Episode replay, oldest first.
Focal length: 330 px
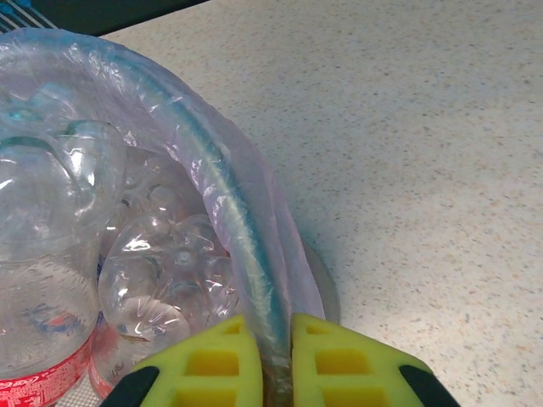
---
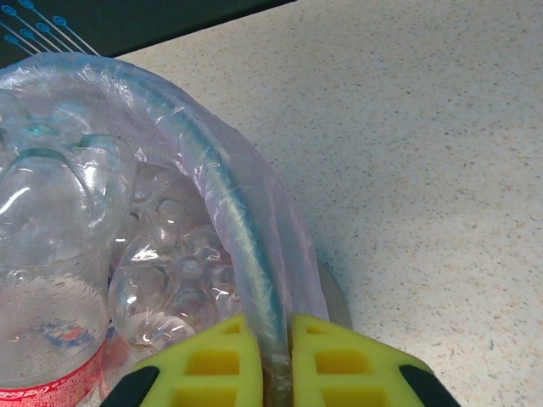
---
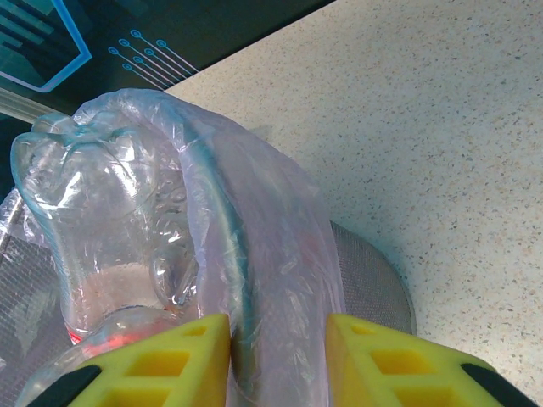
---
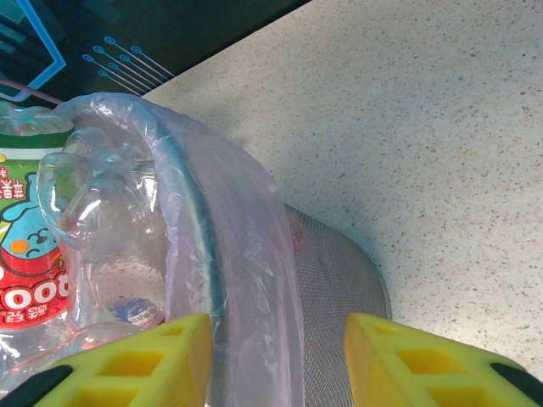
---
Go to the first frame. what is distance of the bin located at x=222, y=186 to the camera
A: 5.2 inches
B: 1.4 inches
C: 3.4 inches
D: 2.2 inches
C: 3.4 inches

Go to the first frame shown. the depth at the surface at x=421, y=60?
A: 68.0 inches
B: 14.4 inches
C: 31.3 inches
B: 14.4 inches

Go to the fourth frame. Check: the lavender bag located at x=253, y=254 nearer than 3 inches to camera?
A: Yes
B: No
B: No

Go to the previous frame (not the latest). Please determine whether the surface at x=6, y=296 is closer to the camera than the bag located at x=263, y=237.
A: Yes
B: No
B: No

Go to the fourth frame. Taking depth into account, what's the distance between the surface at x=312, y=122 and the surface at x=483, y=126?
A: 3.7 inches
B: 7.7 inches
B: 7.7 inches

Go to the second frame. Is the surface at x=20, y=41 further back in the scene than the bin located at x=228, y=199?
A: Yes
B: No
A: Yes

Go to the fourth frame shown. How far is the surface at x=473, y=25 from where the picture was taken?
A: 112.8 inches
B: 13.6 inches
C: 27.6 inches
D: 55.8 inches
B: 13.6 inches

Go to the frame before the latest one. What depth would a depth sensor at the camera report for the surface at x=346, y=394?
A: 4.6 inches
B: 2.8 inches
B: 2.8 inches

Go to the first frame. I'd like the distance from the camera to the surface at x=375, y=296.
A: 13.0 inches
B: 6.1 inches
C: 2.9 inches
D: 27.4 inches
A: 13.0 inches

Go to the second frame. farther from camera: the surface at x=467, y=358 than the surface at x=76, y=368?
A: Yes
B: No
A: Yes

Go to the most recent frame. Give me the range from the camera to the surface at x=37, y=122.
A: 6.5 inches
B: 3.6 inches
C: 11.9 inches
A: 6.5 inches

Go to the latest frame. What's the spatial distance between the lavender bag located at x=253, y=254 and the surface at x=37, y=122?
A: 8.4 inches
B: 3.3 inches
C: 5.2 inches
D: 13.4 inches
C: 5.2 inches

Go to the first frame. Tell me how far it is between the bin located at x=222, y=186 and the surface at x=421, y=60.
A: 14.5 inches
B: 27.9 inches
A: 14.5 inches

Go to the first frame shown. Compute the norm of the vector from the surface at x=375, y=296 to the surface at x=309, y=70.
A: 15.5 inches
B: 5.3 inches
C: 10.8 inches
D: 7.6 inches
C: 10.8 inches

